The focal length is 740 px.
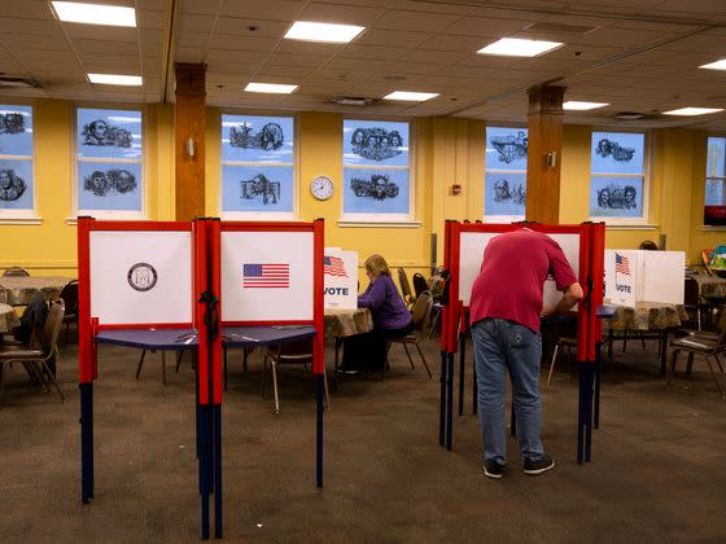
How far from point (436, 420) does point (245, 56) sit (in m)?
4.65

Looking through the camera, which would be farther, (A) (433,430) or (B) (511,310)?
(A) (433,430)

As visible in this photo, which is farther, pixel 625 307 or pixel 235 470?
pixel 625 307

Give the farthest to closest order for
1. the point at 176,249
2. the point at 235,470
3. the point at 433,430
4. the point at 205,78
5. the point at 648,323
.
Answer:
the point at 205,78, the point at 648,323, the point at 433,430, the point at 235,470, the point at 176,249

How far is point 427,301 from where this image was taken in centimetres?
689

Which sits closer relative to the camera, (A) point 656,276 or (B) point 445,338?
(B) point 445,338

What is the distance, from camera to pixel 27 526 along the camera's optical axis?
3.39m

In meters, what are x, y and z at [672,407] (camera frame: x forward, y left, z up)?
(5.83, -2.41, -1.06)

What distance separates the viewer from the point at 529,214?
9.97 meters

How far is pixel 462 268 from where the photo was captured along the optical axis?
4493mm

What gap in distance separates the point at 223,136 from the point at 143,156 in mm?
1265

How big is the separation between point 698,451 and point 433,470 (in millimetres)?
1759

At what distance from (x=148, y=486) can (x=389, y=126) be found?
934 centimetres

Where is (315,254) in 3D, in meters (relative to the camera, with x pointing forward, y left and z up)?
(3.59, 0.23, 0.08)

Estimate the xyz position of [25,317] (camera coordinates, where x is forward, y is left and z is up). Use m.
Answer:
(5.97, 2.72, -0.37)

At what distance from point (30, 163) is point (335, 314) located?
6.95 m

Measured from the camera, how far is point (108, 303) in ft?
11.2

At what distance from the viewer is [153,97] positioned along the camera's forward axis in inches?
418

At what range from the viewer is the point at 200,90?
8.25 meters

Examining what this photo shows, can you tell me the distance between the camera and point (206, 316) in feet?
10.3

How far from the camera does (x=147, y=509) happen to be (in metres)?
3.62

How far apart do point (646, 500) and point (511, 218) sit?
31.1 feet

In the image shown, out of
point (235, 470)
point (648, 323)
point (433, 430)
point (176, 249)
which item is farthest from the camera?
point (648, 323)
